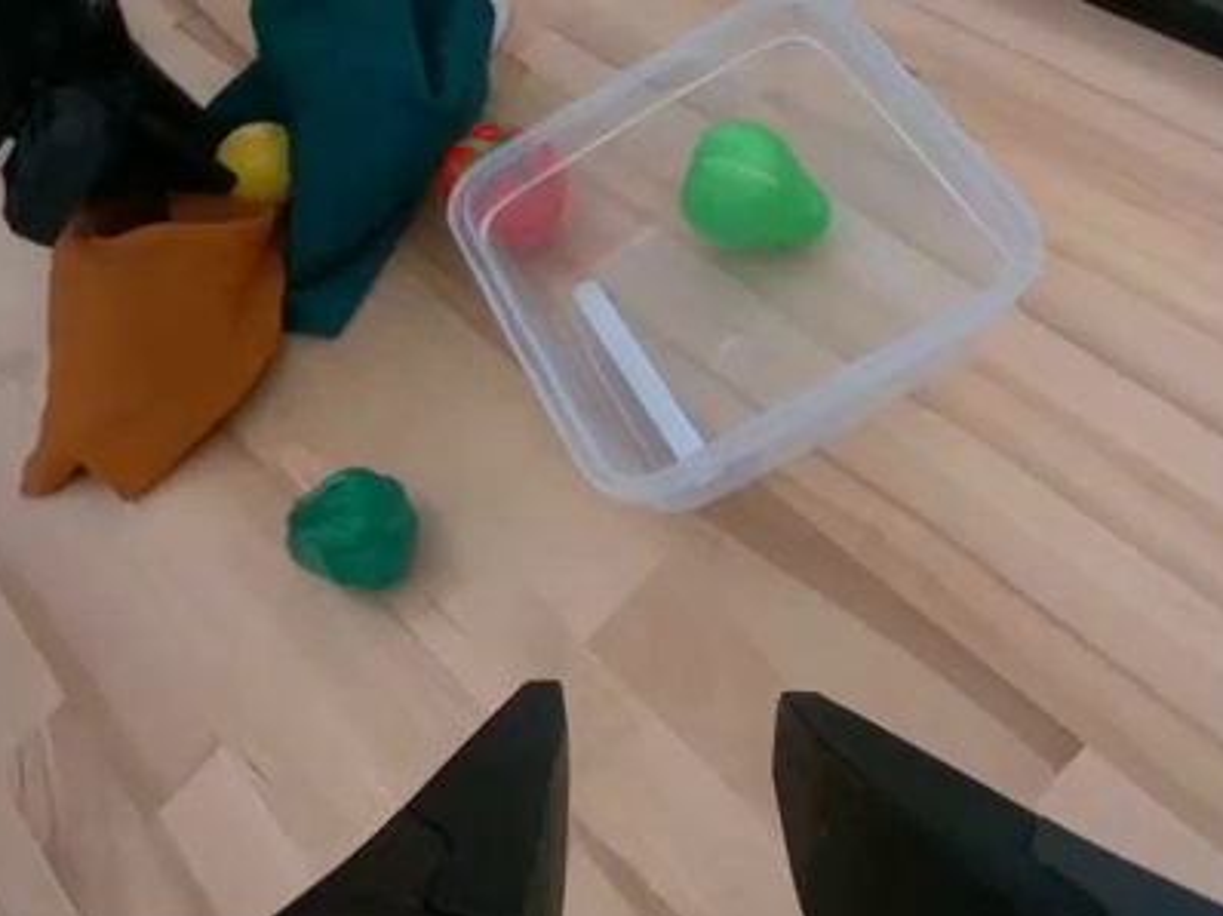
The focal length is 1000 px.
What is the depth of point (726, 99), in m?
0.47
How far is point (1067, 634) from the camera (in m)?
0.34
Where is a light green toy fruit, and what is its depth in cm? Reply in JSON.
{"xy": [751, 198], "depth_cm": 39.0}
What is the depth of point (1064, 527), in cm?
35.4
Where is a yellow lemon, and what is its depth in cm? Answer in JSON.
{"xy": [253, 152], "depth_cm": 49.0}
